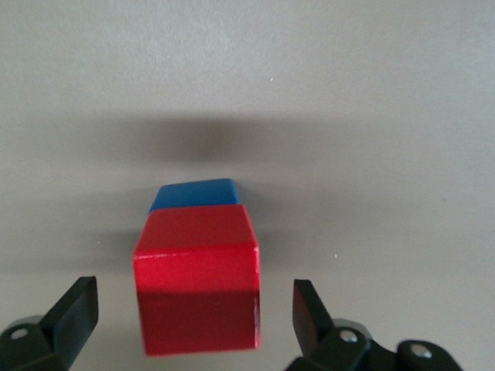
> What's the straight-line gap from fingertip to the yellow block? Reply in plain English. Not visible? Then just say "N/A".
N/A
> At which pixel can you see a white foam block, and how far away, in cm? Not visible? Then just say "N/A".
N/A
